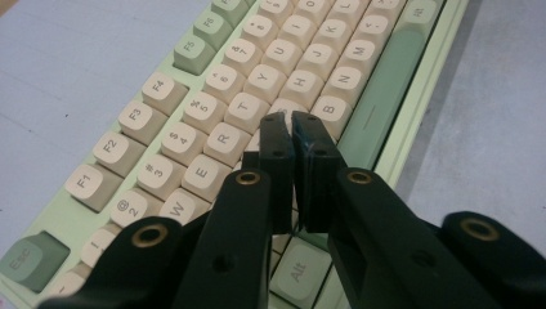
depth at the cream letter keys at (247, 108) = 135 millimetres.
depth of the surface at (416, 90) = 134 millimetres.
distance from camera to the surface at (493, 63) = 156 millimetres.
